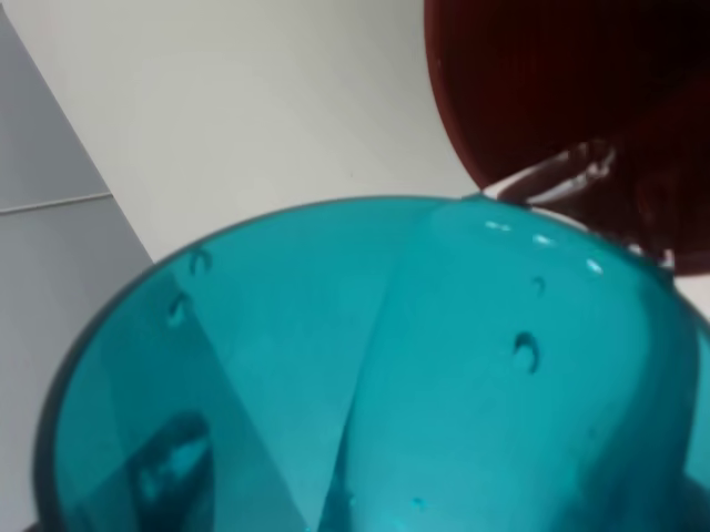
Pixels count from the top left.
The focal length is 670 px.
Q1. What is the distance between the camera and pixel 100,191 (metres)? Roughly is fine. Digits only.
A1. 0.57

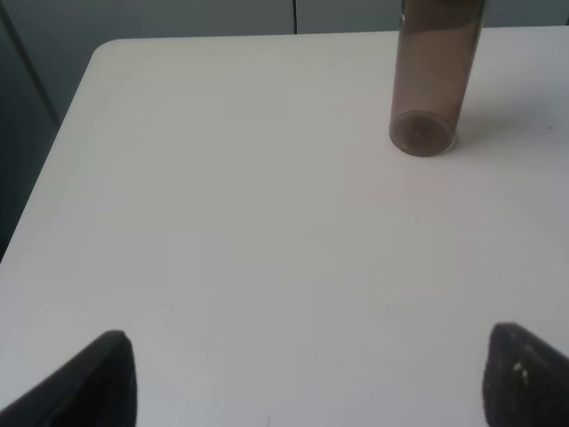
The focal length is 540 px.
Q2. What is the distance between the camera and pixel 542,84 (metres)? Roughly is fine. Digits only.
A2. 0.58

